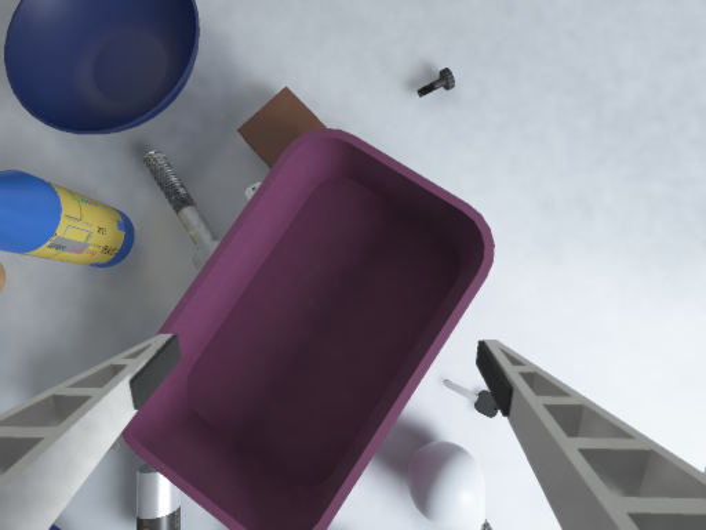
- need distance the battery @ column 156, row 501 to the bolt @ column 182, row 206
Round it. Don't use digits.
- ten inches
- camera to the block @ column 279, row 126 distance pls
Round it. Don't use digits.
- fourteen inches
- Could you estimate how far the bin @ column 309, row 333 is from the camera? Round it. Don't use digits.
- fourteen inches
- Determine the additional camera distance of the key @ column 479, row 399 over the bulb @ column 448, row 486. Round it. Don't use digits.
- two inches
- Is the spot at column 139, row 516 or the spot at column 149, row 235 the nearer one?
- the spot at column 139, row 516
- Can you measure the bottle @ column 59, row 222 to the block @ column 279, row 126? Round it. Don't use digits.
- seven inches
